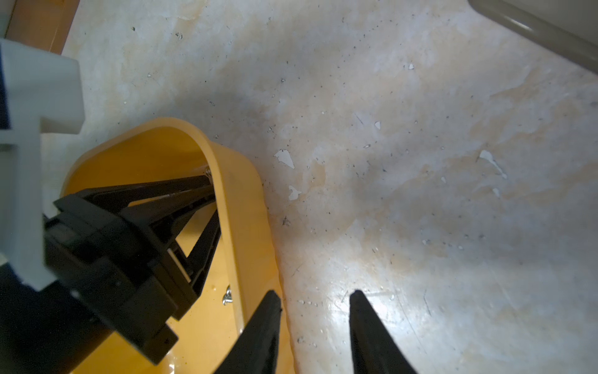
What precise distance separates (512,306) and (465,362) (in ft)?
0.143

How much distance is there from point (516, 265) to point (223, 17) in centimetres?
29.0

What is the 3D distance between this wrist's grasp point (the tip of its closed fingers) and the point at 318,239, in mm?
70

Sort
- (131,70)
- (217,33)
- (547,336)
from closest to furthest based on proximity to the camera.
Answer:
(547,336)
(217,33)
(131,70)

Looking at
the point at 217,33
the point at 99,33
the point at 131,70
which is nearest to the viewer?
the point at 217,33

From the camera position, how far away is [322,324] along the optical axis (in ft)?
0.527

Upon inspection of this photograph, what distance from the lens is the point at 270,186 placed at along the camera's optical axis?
0.178m

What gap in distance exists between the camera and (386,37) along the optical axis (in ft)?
0.497

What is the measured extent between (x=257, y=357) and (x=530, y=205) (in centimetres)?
16.4

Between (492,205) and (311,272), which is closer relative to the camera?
(492,205)

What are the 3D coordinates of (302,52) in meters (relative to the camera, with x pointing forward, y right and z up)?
(0.172, 0.000, 0.101)

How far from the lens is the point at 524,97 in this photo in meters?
0.125

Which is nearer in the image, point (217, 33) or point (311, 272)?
point (311, 272)

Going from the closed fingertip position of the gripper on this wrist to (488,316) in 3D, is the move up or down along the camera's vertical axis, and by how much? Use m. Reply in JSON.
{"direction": "down", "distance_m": 0.025}

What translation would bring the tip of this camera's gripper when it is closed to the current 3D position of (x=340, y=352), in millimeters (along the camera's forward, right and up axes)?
(61, 28, -66)

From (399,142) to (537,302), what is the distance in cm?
11.7

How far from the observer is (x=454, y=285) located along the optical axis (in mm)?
134

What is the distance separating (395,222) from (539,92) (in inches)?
4.28

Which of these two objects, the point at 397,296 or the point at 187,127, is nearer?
the point at 187,127

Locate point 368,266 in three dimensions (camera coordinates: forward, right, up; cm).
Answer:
(15.1, 4.8, -5.5)

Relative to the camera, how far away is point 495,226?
12.8 cm

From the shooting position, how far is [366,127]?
6.07 inches

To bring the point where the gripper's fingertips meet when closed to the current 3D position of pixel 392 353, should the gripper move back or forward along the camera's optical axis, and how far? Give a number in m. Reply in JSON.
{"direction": "back", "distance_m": 0.034}

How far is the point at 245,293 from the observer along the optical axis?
109 mm

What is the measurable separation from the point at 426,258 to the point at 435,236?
0.050 feet

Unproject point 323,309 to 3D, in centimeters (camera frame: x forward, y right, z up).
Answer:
(16.0, 1.6, -8.9)

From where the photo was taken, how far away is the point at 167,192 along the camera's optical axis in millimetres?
149
